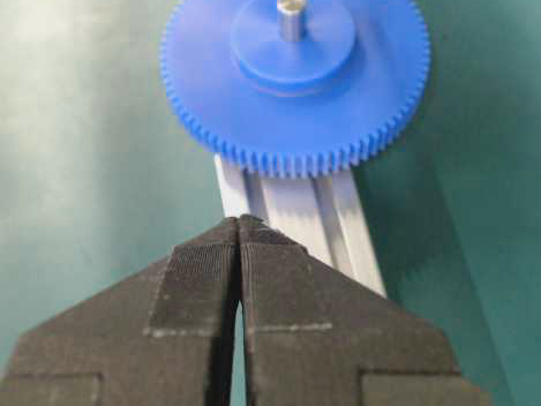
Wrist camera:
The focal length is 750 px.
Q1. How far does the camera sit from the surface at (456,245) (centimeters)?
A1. 34.3 centimeters

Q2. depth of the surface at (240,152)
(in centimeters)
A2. 30.2 centimeters

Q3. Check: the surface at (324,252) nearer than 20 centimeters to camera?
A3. no

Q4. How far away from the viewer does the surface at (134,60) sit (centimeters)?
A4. 40.5 centimeters

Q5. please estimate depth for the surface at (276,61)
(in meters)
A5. 0.315 meters

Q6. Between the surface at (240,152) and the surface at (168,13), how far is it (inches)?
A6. 6.0 inches

